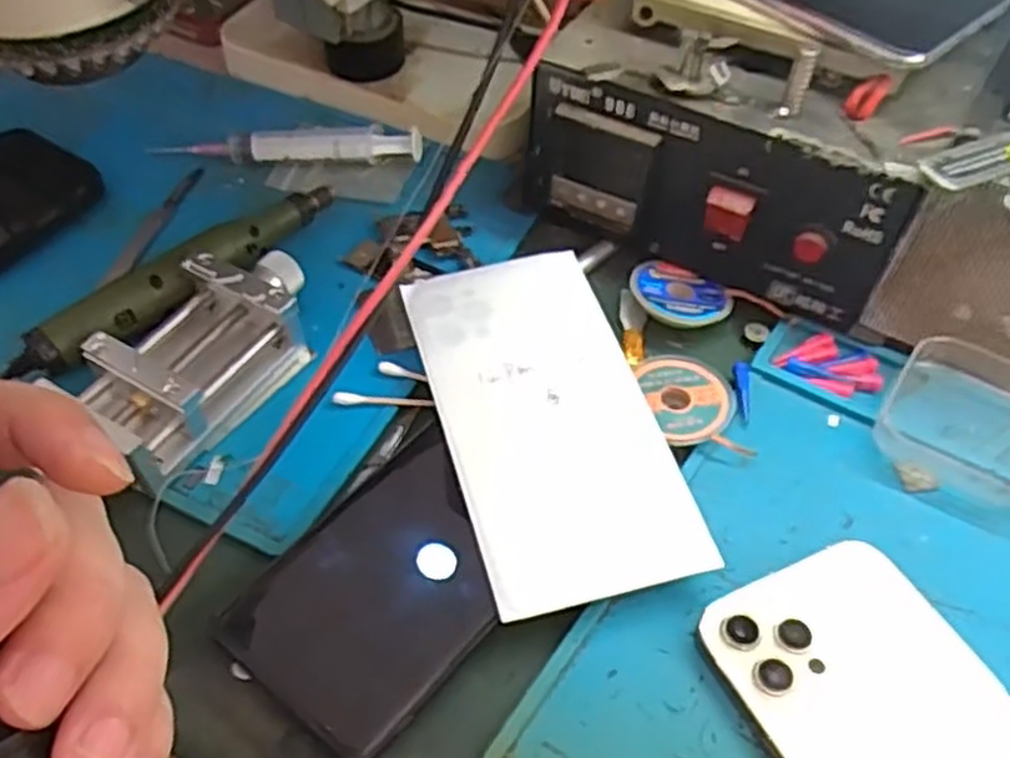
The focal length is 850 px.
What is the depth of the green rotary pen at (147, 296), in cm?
38.5
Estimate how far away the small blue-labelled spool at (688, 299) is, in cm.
38.4
